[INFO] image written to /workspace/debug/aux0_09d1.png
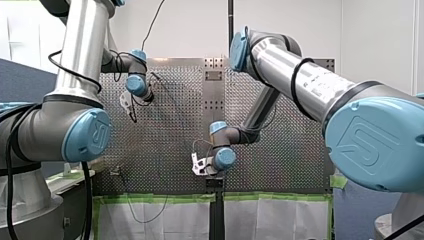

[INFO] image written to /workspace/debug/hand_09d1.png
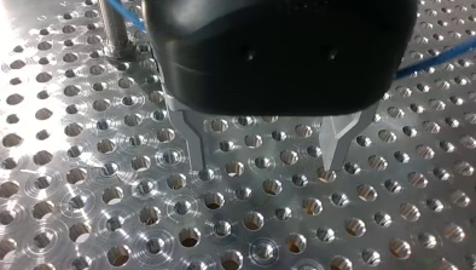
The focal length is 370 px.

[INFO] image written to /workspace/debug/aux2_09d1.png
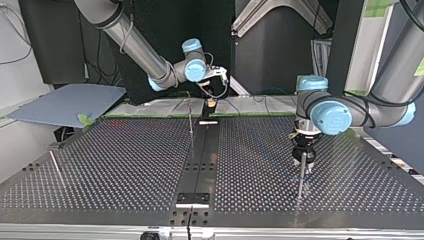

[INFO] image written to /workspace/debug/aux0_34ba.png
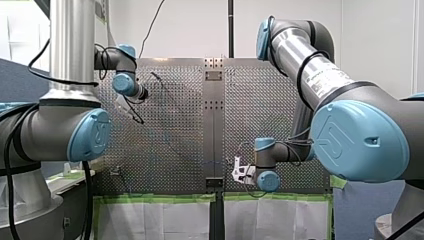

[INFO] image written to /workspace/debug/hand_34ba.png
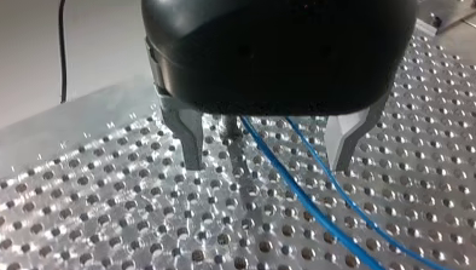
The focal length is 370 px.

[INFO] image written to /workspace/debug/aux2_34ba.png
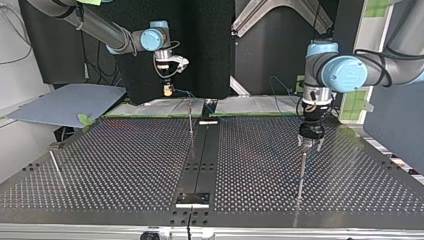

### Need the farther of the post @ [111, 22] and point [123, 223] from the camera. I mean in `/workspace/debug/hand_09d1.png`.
The post @ [111, 22] lies farther out.

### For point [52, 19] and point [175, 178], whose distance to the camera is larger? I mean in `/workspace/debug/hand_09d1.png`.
That would be point [52, 19].

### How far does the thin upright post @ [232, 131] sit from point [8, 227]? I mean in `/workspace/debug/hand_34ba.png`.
Approximately 17.6 cm.

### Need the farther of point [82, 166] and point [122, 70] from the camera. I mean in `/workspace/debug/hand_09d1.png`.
Looks like point [122, 70].

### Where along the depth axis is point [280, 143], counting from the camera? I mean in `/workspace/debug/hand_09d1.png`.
18.9 cm.

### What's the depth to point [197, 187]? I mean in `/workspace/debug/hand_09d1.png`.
Estimated at 17.0 cm.

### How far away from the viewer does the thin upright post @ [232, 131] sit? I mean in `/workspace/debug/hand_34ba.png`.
I'd say 30.8 cm.

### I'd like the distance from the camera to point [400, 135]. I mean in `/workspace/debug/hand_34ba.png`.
I'd say 31.1 cm.

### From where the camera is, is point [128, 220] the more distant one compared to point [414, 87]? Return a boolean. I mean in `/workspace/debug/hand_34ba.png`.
False

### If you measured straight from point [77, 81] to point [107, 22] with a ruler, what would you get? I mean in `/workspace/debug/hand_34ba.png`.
It's about 10.5 cm.

